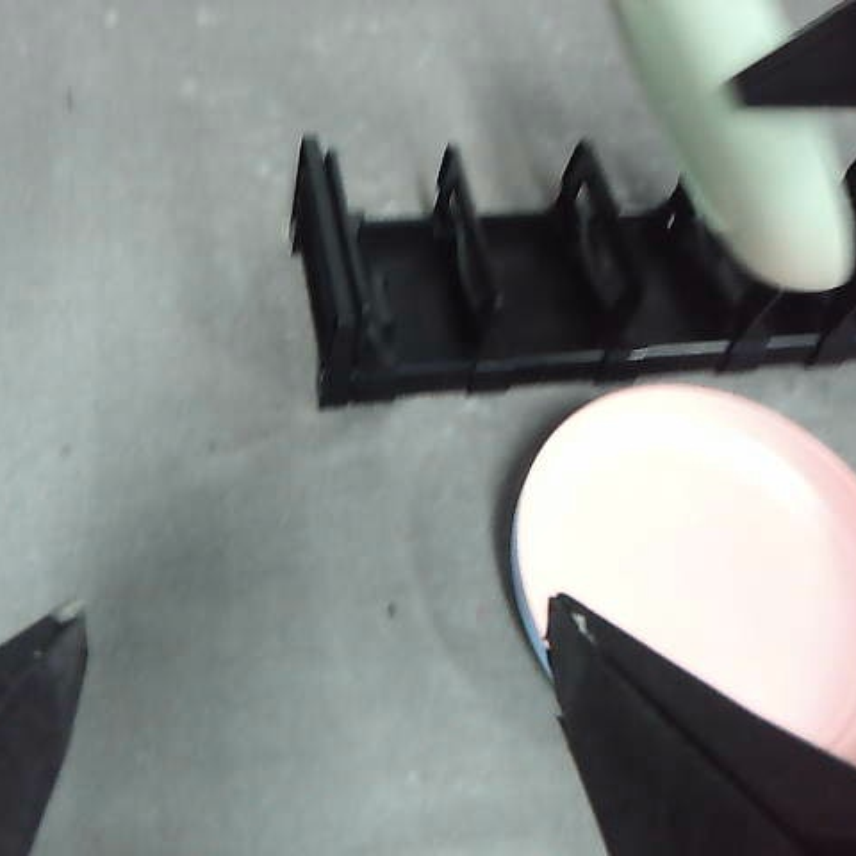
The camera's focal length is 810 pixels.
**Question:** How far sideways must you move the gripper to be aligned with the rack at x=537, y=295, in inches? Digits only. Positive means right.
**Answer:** +5.0

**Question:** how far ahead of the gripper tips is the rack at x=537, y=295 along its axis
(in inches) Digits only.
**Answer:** 14.4

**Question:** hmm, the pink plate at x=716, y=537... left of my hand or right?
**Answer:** right

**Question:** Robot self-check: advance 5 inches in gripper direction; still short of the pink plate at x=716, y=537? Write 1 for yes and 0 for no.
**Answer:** 1

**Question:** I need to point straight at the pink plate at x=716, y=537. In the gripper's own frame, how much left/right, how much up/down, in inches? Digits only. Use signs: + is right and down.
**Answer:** (+8.0, +5.0)

